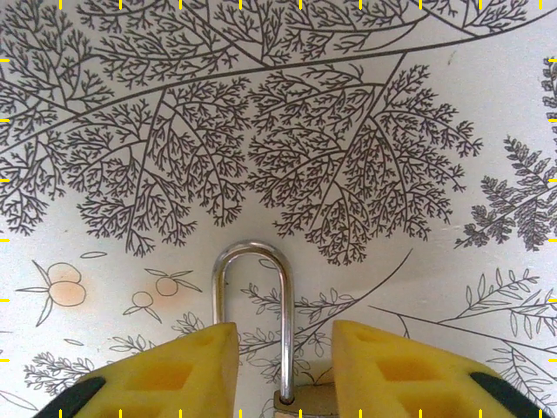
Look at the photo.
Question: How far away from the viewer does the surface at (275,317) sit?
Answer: roughly 108 millimetres

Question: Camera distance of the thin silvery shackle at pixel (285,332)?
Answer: roughly 109 millimetres

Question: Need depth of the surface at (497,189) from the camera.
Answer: roughly 97 millimetres

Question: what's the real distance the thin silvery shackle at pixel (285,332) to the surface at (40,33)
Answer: roughly 106 millimetres

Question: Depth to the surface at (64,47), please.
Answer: roughly 83 millimetres

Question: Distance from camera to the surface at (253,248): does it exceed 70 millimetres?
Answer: yes

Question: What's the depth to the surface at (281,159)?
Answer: roughly 93 millimetres

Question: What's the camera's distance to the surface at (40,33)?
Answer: roughly 82 millimetres

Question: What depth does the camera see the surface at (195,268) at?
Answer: roughly 102 millimetres

